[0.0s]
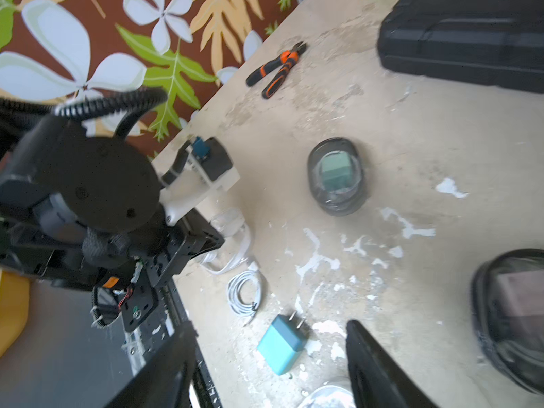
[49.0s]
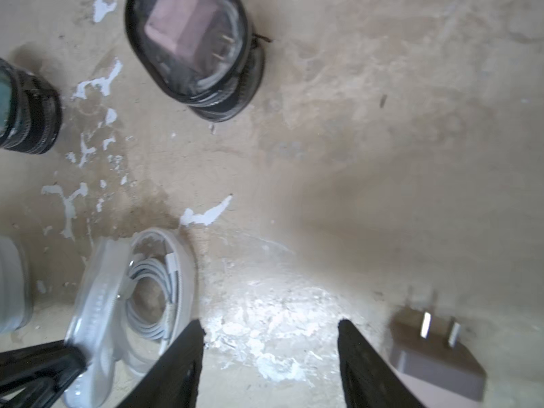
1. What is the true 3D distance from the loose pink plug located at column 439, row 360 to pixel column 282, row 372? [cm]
roughly 9.9 centimetres
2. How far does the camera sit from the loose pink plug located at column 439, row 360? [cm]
It's 11.5 centimetres away.
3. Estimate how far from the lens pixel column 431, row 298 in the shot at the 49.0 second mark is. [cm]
It's 13.8 centimetres away.
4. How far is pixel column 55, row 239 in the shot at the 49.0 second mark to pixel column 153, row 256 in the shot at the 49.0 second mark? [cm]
About 12.9 centimetres.
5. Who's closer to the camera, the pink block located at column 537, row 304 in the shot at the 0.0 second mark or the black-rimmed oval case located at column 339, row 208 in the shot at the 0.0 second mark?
The pink block sits closer.
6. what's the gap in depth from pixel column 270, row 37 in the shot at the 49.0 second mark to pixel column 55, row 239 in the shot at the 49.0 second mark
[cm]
About 7.0 centimetres further away.
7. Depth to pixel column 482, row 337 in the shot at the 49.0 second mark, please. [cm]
13.1 centimetres.
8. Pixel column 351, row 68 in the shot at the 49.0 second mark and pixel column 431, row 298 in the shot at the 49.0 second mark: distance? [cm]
I get 14.3 centimetres.
